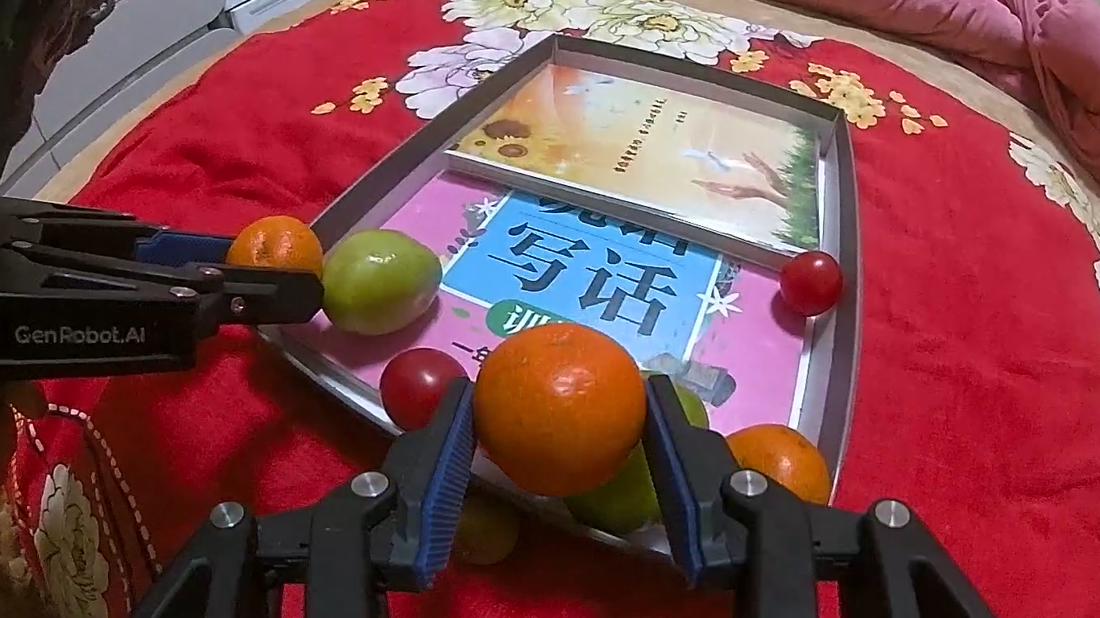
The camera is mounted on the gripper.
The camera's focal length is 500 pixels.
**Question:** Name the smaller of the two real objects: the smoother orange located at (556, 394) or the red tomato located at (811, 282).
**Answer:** the red tomato

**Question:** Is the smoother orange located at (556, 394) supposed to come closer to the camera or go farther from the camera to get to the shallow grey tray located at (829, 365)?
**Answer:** farther

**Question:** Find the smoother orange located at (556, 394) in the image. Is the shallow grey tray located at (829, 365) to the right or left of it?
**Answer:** right

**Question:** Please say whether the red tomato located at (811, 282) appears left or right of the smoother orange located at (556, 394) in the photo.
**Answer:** right

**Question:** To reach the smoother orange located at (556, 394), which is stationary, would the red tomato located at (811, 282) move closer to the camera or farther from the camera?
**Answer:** closer

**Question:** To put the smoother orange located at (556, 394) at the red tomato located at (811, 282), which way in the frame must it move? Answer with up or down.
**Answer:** up

